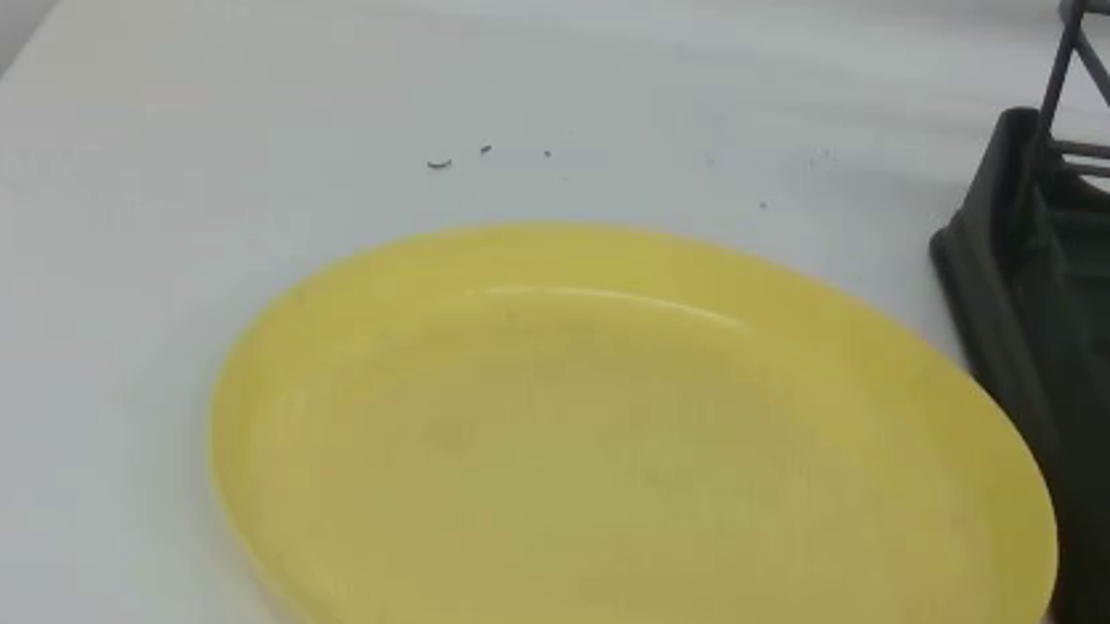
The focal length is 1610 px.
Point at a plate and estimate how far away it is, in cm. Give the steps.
Pixel: (630, 503)
Opposite edges: (210, 429), (1051, 586)
Size in pixels = sqrt((1051 - 210)^2 + (586 - 429)^2) = 856 px
Physical size ≈ 19.1 cm
Distance from the camera = focal length * physical size / size in pixels = 1610 * 19.1 / 856 = 35.9 cm
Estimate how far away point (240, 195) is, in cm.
47.0
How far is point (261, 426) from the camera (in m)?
0.38
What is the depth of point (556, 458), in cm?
39.1
